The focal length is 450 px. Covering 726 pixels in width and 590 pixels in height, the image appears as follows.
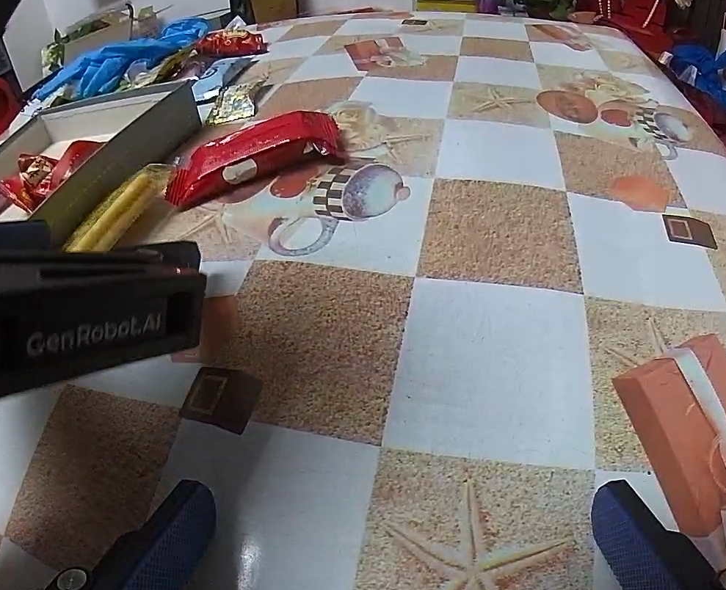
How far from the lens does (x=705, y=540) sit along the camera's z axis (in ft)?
0.276

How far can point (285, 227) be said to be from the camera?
0.620 ft

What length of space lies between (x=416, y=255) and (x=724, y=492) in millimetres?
135

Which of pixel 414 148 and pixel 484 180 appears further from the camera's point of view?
pixel 414 148

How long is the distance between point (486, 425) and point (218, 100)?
28.3cm

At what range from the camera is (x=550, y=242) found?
16.7 cm

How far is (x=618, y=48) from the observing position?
0.344m

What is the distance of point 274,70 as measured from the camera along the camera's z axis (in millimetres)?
341

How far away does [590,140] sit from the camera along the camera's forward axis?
0.221 meters

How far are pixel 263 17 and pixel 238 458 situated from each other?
157.6cm

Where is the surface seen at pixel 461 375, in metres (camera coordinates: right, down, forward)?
(0.029, 0.024, 0.132)

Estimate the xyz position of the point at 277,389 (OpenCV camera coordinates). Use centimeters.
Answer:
(-2.6, 2.9, 13.6)

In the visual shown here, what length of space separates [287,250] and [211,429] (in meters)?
0.078

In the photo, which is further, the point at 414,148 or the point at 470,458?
the point at 414,148

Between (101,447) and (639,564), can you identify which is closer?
(639,564)

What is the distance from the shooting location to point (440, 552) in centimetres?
9.8

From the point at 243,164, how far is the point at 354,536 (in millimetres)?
171

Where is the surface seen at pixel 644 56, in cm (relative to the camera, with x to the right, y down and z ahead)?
(26.4, -24.6, 33.7)

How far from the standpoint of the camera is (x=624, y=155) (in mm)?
210

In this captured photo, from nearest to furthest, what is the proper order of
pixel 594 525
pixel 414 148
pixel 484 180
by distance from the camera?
pixel 594 525 → pixel 484 180 → pixel 414 148

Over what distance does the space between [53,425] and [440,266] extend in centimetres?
15.8

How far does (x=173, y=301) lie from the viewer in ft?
0.362

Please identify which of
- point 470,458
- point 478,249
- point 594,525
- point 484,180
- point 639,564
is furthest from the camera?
point 484,180
